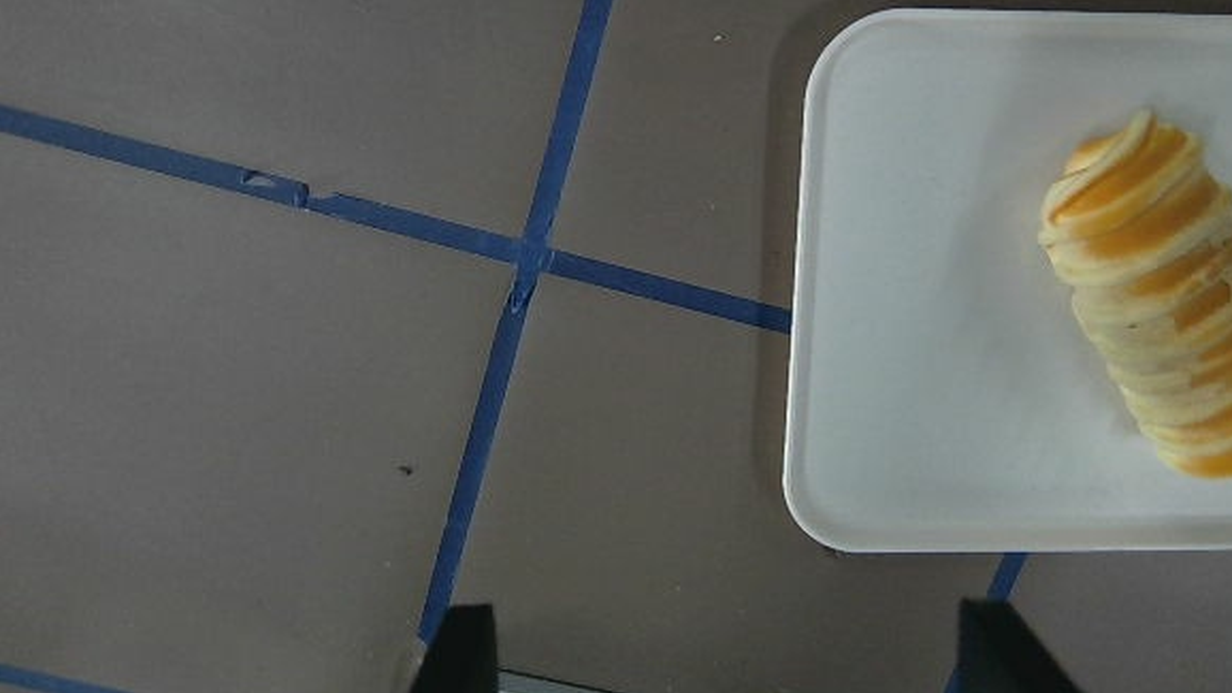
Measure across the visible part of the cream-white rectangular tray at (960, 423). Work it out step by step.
Actual size ~ 22.0 cm
Edges: (1056, 13), (1056, 549)
Apparent size = 549 - 13 = 536 px
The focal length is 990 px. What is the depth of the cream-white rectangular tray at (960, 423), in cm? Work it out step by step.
Distance = focal length * actual size / apparent size = 990 * 22.0 / 536 = 40.6 cm
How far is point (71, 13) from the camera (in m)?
0.355
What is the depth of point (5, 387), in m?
0.392
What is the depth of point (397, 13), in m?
0.358
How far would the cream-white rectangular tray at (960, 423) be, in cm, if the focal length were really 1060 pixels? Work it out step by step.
Distance = focal length * actual size / apparent size = 1060 * 22.0 / 536 = 43.5 cm
